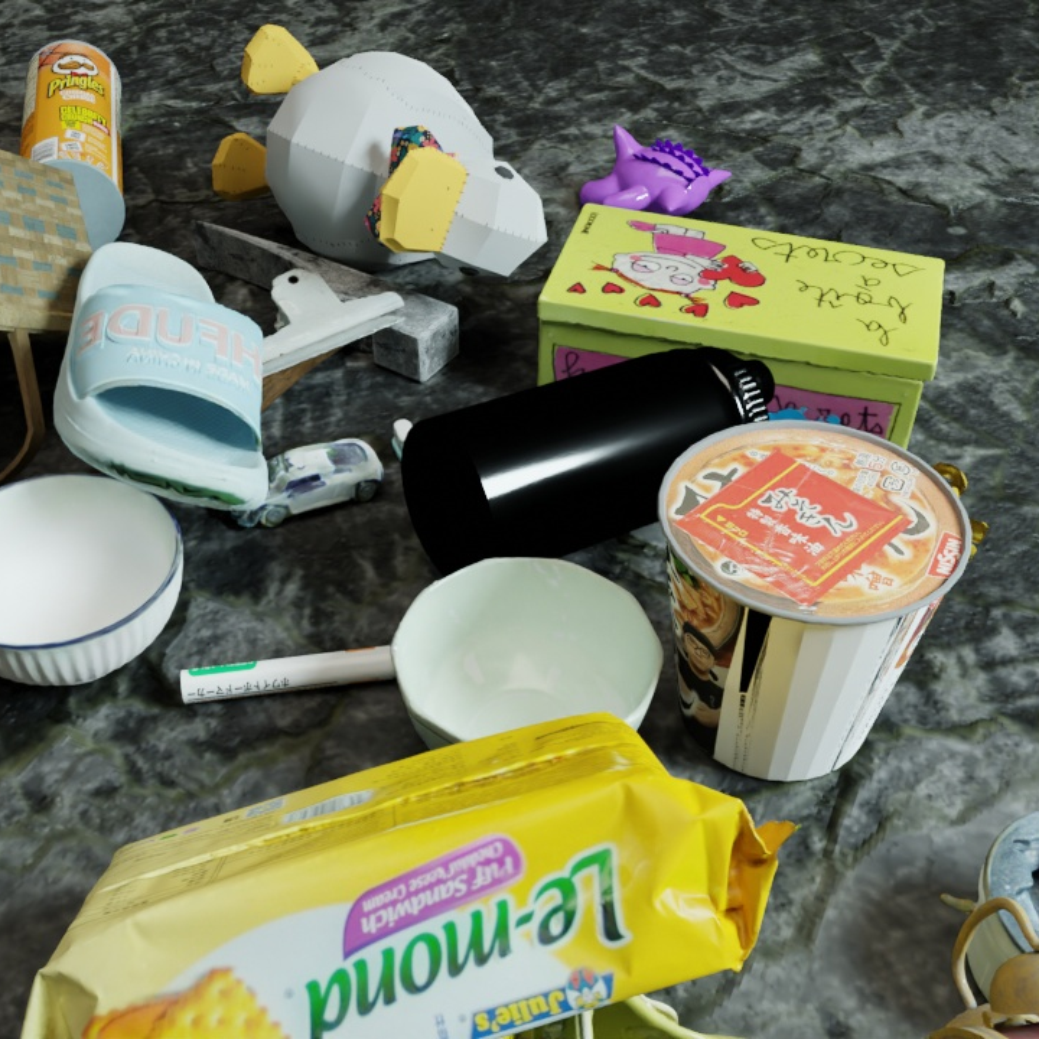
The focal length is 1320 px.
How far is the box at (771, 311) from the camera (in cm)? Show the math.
Opposite edges: (541, 287), (938, 357)
True size: about 23.8 cm
Size in pixels = sqrt((938 - 541)^2 + (357 - 287)^2) = 403 px
Depth = focal length * true size / size in pixels = 1320 * 23.8 / 403 = 78.0 cm
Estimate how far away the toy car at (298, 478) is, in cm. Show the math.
Opposite edges: (231, 513), (383, 472)
True size: about 8.7 cm
Size in pixels = sqrt((383 - 231)^2 + (513 - 472)^2) = 157 px
Depth = focal length * true size / size in pixels = 1320 * 8.7 / 157 = 73.1 cm
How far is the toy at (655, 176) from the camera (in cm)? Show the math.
Opposite edges: (614, 143), (730, 177)
True size: about 8.7 cm
Size in pixels = sqrt((730 - 614)^2 + (177 - 143)^2) = 121 px
Depth = focal length * true size / size in pixels = 1320 * 8.7 / 121 = 94.9 cm
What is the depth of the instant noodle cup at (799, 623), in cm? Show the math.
Opposite edges: (810, 421), (810, 780)
True size: about 15.6 cm
Size in pixels = 780 - 421 = 359 px
Depth = focal length * true size / size in pixels = 1320 * 15.6 / 359 = 57.4 cm
